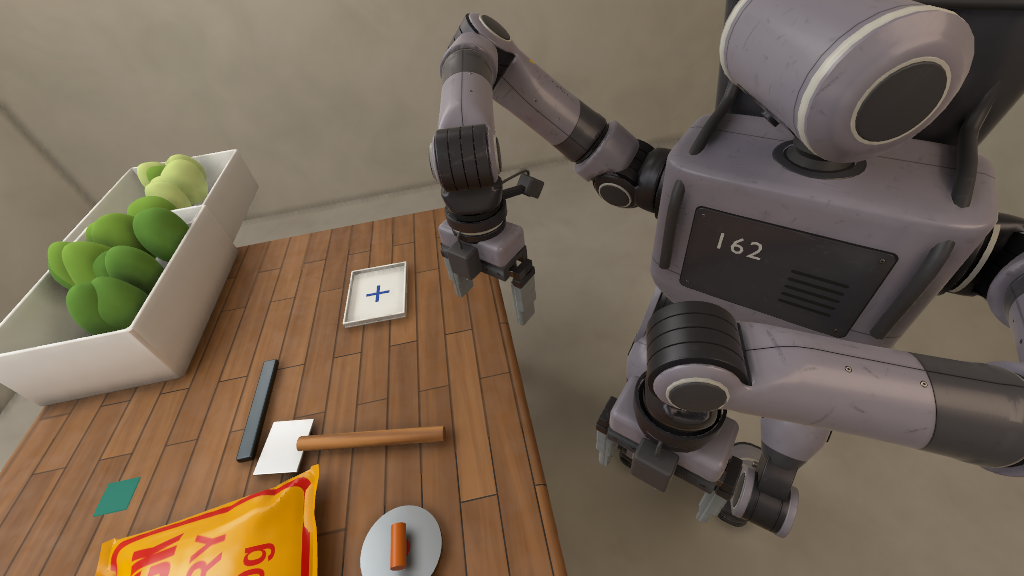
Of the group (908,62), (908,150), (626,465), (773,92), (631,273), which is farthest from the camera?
(631,273)

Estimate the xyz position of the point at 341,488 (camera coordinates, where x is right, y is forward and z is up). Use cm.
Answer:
(-28.3, 72.0, -33.3)

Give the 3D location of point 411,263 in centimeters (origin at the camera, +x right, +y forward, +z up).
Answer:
(-25.9, 111.5, 6.3)

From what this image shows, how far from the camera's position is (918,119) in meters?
0.38

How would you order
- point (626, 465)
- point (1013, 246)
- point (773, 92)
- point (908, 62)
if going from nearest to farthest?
point (908, 62), point (773, 92), point (1013, 246), point (626, 465)

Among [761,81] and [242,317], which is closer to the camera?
[761,81]

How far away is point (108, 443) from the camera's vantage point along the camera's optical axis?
2.720 ft

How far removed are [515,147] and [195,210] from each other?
6.297 feet

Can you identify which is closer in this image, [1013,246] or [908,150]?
[1013,246]

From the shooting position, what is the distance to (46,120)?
2.16 metres

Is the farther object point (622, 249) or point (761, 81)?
point (622, 249)

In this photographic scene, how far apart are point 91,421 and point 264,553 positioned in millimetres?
570

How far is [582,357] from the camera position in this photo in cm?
172.0

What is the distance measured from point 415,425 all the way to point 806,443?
0.76 metres

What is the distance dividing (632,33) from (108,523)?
9.106 ft

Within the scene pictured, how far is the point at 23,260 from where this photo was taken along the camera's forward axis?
6.716ft

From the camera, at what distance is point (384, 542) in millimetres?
643

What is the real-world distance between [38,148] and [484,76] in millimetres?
2990

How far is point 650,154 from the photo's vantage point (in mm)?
674

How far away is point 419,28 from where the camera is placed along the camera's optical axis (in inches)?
85.82

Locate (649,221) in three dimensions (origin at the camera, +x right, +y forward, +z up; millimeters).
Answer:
(725, 2284, 351)

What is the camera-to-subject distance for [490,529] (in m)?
0.65

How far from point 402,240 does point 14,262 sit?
216.3cm
